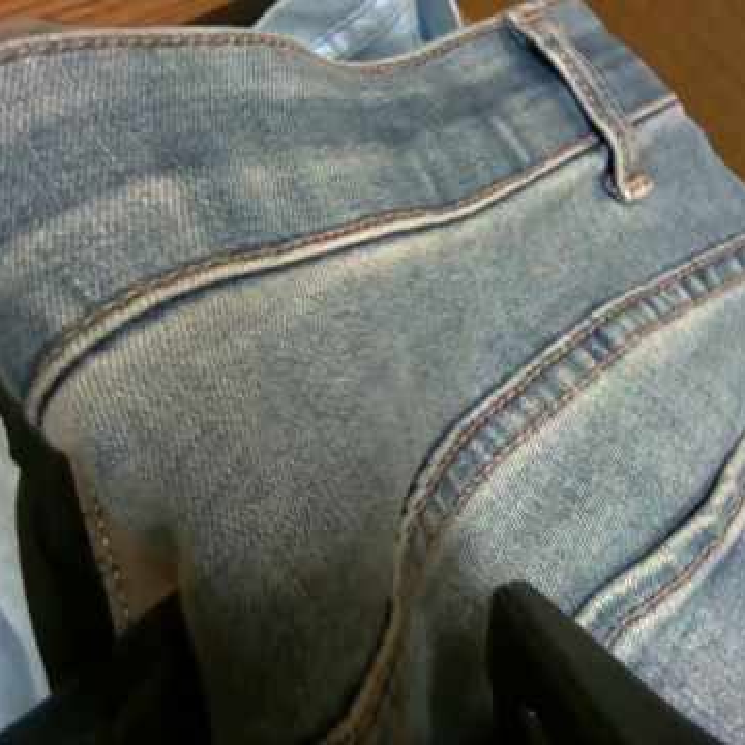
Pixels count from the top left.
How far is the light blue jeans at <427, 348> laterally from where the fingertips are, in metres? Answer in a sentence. To line the gripper up with the light blue jeans at <427, 348>, it needs to move 0.012 metres right.
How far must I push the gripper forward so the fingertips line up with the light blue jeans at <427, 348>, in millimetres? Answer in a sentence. For the fingertips to be even with the light blue jeans at <427, 348>, the arm must advance 28 millimetres.
